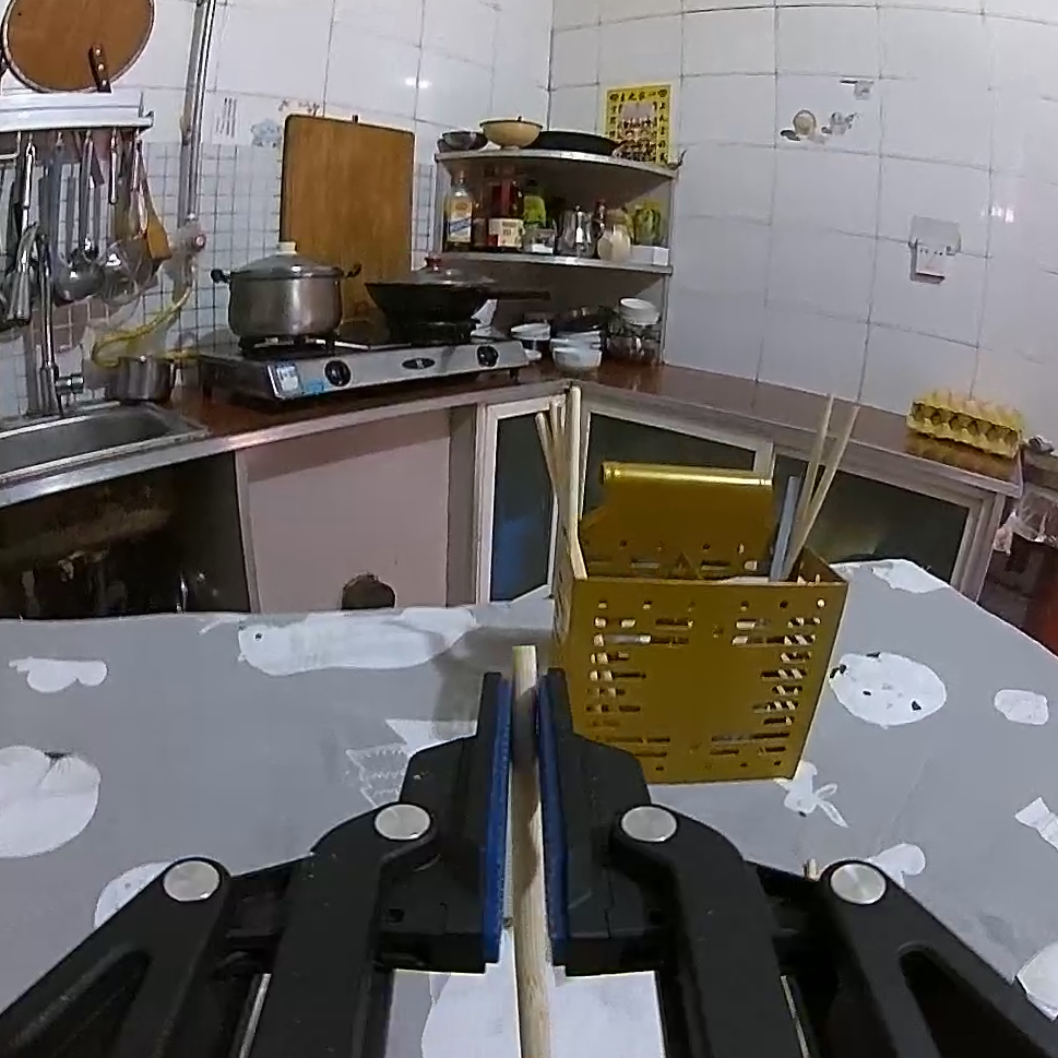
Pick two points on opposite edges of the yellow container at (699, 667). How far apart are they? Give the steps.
Physical size ~ 18.5 cm
Edge pixels: (686, 782), (709, 469)
Size in pixels = sqrt((709 - 686)**2 + (782 - 469)**2) = 314 px
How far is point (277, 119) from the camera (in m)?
1.427
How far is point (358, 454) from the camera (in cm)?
131.2
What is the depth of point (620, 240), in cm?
191.2
